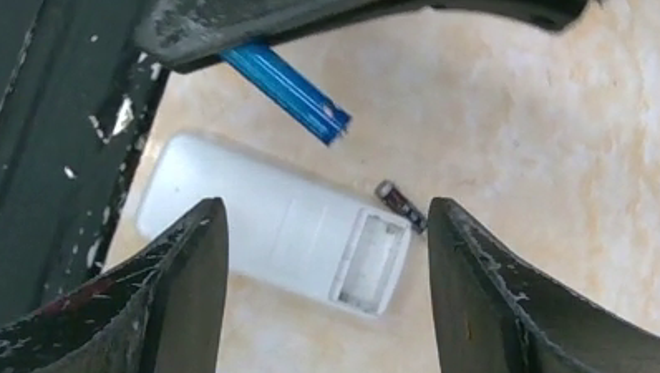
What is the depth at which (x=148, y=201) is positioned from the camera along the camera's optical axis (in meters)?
0.34

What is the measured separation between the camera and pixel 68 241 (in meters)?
0.34

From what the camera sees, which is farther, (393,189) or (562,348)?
(393,189)

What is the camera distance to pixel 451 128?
15.47 inches

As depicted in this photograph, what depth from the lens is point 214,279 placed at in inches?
5.14

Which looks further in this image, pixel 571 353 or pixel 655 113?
pixel 655 113

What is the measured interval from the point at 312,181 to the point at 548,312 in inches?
11.10

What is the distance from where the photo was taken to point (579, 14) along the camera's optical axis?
0.651 ft

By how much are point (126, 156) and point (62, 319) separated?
269 millimetres

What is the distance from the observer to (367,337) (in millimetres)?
380

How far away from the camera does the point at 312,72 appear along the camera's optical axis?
37.2 cm

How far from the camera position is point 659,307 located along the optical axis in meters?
0.43

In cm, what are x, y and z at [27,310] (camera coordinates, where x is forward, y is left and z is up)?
(33.6, 13.8, -5.6)

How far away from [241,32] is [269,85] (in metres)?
0.02

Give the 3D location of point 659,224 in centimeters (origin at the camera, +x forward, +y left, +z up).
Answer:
(42.9, -19.8, -2.2)

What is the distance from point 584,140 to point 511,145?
48mm

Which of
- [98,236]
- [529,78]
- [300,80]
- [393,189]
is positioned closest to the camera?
[300,80]

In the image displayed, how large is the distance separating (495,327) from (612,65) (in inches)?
14.81

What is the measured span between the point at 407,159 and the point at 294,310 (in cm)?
9.8

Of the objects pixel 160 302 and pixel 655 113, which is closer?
pixel 160 302

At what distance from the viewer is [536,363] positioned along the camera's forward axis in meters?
0.07

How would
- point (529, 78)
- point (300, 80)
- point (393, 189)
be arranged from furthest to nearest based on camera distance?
1. point (529, 78)
2. point (393, 189)
3. point (300, 80)

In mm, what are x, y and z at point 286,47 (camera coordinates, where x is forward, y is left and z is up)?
(368, 22, 73)
